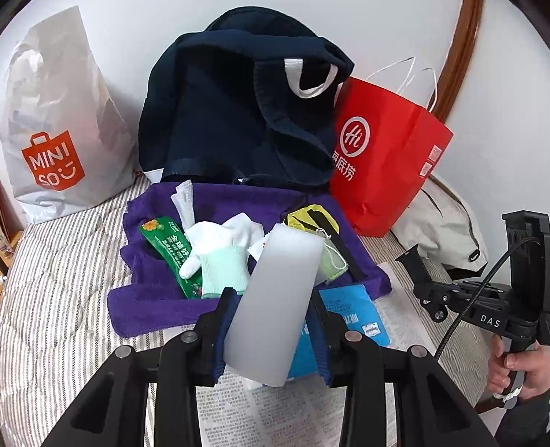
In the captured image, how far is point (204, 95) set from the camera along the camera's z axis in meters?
0.334

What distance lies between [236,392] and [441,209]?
0.498 meters

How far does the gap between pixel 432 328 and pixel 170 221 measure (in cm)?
46.7

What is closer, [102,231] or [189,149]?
[102,231]

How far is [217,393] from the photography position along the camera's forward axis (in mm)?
169

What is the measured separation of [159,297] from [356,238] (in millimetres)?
310

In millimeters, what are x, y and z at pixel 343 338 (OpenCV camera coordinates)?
(26, 43, 75)

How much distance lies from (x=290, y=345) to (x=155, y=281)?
0.179m

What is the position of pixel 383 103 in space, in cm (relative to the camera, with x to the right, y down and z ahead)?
(19.3, -21.5, 32.6)

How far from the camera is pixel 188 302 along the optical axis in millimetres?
201

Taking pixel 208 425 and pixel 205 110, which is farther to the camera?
pixel 205 110

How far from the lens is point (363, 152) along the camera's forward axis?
0.379 meters

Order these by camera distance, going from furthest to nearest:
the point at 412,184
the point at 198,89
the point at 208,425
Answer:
the point at 412,184 > the point at 198,89 > the point at 208,425

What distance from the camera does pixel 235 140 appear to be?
40.1 cm

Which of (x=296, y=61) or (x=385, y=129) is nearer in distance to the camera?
(x=296, y=61)

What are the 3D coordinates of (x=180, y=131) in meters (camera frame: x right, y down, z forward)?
(-0.168, -0.167, 0.354)

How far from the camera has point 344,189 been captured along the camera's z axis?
42.8 cm

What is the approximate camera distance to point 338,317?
3.55 inches

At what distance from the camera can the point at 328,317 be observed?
0.292ft

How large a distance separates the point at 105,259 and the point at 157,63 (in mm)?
315

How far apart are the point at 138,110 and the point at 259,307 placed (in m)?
0.440

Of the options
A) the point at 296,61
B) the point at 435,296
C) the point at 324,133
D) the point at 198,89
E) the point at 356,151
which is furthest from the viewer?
the point at 324,133

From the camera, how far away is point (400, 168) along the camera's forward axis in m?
0.332
